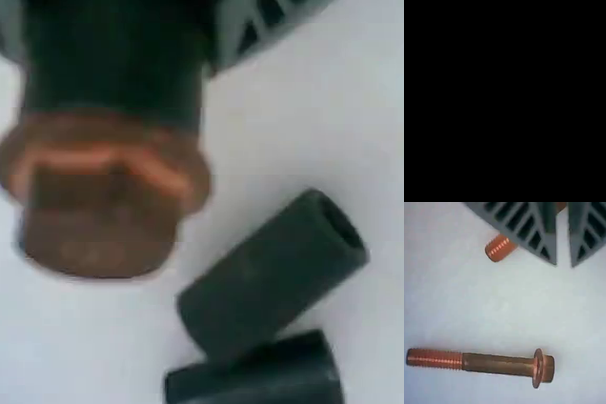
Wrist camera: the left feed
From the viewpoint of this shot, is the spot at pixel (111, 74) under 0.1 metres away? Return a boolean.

true

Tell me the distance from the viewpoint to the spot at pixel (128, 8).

roughly 6.4 centimetres

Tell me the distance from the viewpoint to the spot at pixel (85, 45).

roughly 6.1 centimetres

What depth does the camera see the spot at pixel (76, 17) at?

roughly 6.3 centimetres

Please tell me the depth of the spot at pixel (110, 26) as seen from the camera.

roughly 6.2 centimetres

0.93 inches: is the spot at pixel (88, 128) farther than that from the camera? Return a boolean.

true

